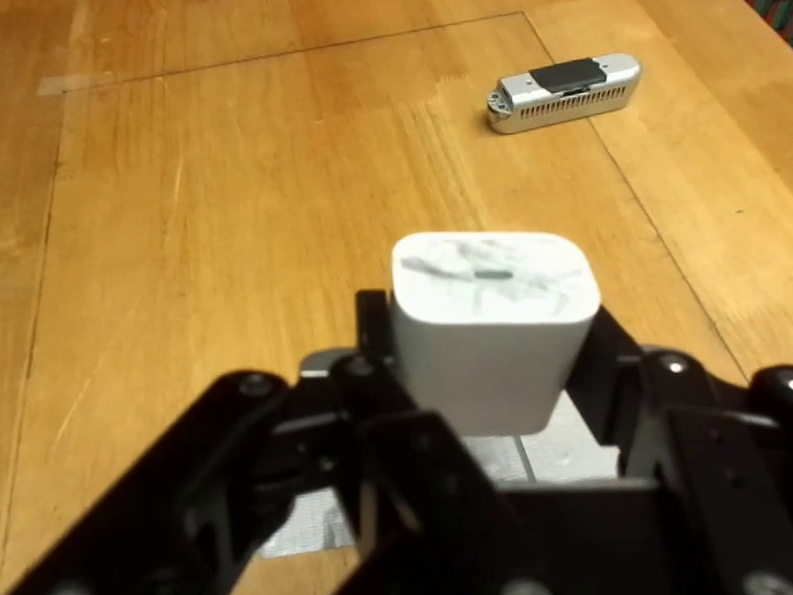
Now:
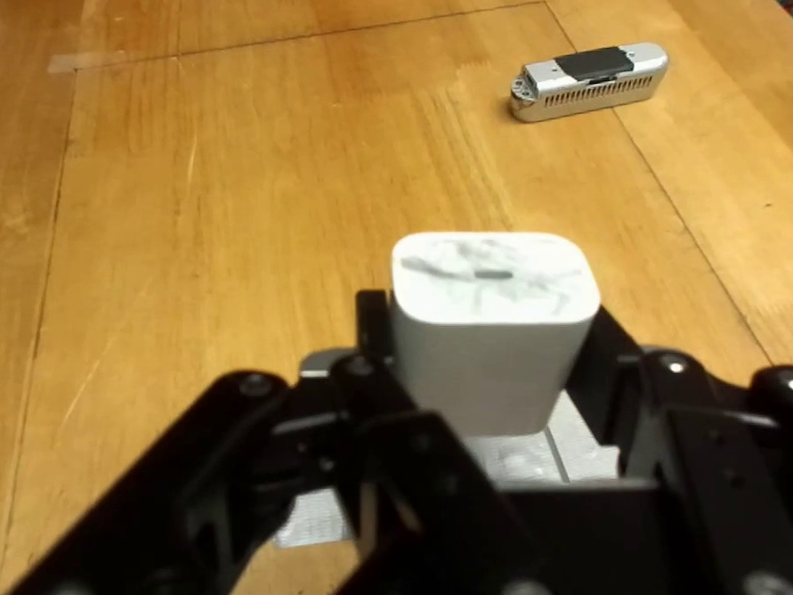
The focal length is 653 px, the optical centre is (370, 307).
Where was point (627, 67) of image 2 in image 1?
[601, 78]
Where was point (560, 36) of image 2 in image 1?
[537, 46]
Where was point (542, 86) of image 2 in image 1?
[517, 99]
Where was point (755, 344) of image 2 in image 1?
[724, 349]
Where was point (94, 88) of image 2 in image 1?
[83, 110]
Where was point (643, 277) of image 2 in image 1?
[616, 285]
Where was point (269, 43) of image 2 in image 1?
[253, 60]
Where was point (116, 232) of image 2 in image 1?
[105, 253]
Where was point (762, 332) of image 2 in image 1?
[731, 337]
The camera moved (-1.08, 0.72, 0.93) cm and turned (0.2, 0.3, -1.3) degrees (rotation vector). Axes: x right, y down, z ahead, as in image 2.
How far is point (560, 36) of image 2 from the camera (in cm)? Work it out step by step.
Match in image 1: (537, 46)
Lens distortion: small
Corrected for the turn = (537, 46) rotated by (-0.2, -0.3, 1.3) degrees = (539, 53)
Parallax in x = 539 - 560 = -21 px
Pixels from centre = 539 - 370 = 169 px
Depth = (focal length * move right - pixels from centre * move ahead) / parallax = (653 * (-1.08) - 169 * 0.93) / (-21) = (-705.24 - 157.17) / (-21) = -862.41 / (-21) = 41.1 cm
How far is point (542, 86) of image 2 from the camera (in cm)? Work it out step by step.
Match in image 1: (517, 99)
Lens distortion: small
Corrected for the turn = (517, 99) rotated by (-0.2, -0.3, 1.3) degrees = (518, 105)
Parallax in x = 518 - 542 = -24 px
Pixels from centre = 518 - 370 = 148 px
Depth = (focal length * move right - pixels from centre * move ahead) / parallax = (653 * (-1.08) - 148 * 0.93) / (-24) = (-705.24 - 137.64) / (-24) = -842.88 / (-24) = 35.1 cm
